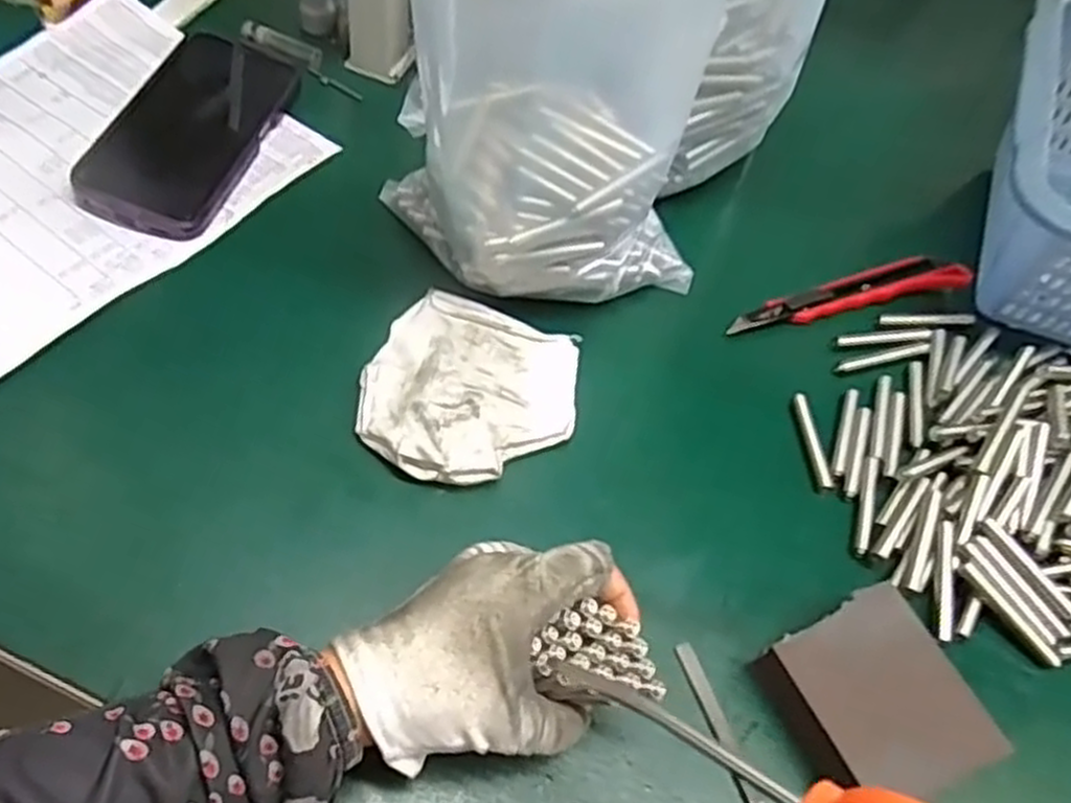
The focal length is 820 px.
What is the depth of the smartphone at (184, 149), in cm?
49.7
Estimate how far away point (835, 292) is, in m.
0.47
